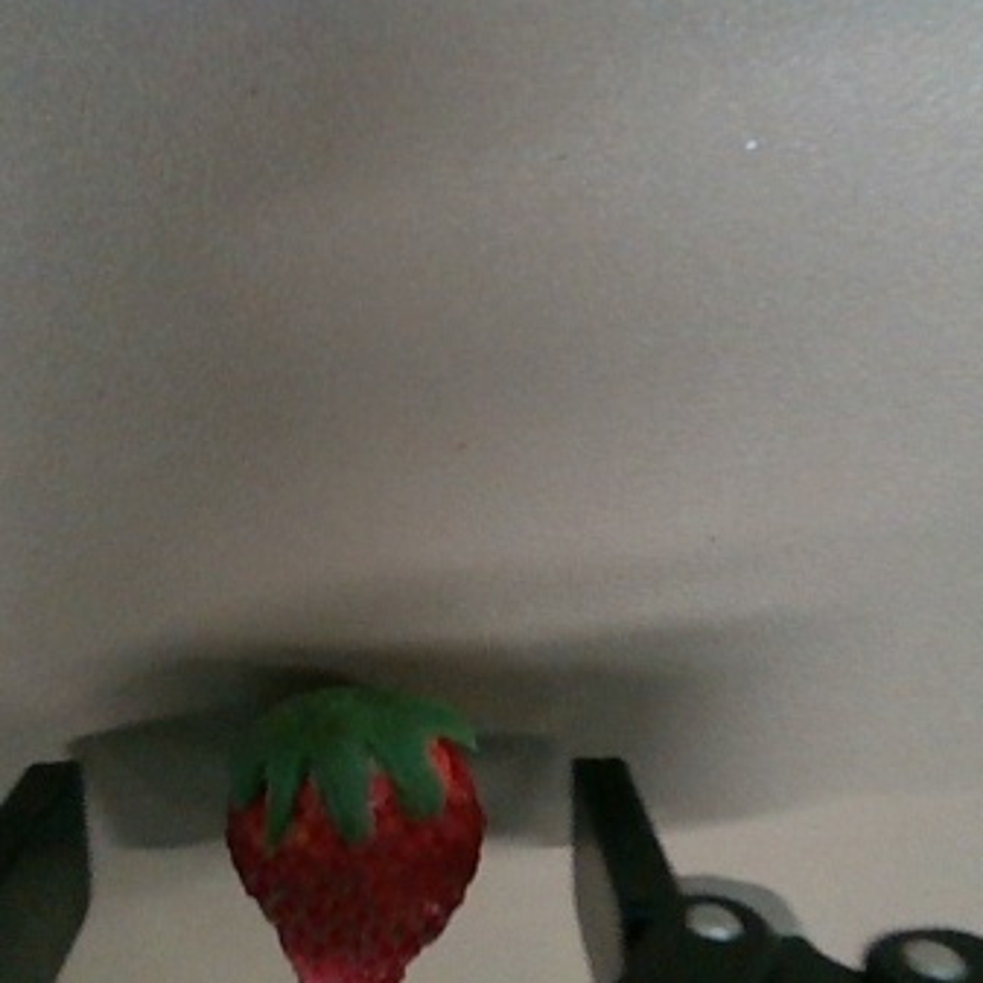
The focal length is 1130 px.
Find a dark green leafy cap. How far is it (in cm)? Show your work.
Pixel: (328, 736)
Edges: (233, 768), (428, 761)
Span in the image = √((428 - 233)² + (768 - 761)²) = 195 px
Real span ≈ 2.5 cm
Depth = focal length × real span / span in the image = 1130 × 2.5 / 195 = 14.5 cm
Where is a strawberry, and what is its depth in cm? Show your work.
Pixel: (354, 809)
Edges: (231, 853), (476, 853)
Span in the image = 476 - 231 = 245 px
Real span ≈ 3.0 cm
Depth = focal length × real span / span in the image = 1130 × 3.0 / 245 = 13.8 cm
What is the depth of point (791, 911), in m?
0.168
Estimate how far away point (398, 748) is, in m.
0.136
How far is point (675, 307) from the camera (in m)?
0.127
